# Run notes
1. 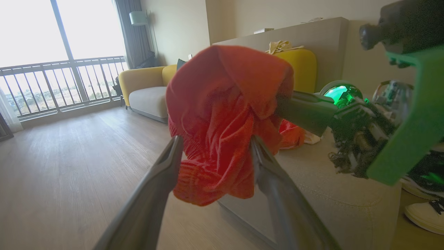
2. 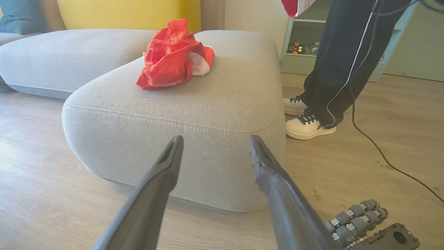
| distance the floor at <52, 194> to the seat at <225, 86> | 2.2 ft |
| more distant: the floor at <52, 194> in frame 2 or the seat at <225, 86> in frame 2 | The floor |
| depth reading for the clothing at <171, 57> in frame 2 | 1.1 ft |
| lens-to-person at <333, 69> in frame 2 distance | 2.1 ft |
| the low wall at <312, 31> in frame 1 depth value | 4.4 ft |
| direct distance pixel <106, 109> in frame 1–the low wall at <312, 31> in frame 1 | 10.8 ft |
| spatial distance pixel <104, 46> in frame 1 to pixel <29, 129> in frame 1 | 5.8 ft |
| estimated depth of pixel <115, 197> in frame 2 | 1.8 ft |
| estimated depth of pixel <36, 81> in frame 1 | 8.4 ft |
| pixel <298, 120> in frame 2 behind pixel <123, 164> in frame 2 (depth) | 1.4 ft |
